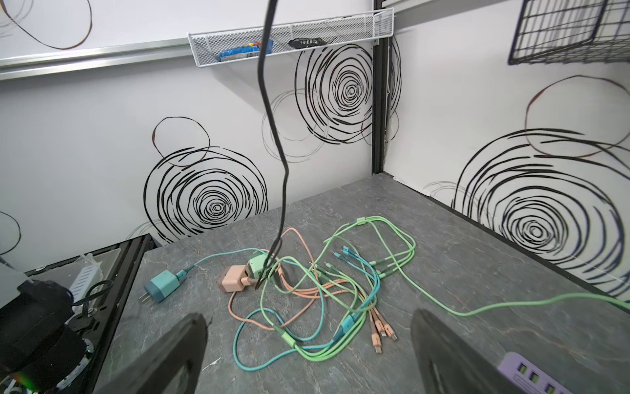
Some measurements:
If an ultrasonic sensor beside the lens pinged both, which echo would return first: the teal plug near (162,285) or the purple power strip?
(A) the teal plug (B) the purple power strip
B
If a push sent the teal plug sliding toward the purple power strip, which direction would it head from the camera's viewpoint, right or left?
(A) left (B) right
B
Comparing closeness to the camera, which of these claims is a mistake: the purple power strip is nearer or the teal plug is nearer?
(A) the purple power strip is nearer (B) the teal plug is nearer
B
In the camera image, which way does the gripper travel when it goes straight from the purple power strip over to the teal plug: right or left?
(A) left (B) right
A
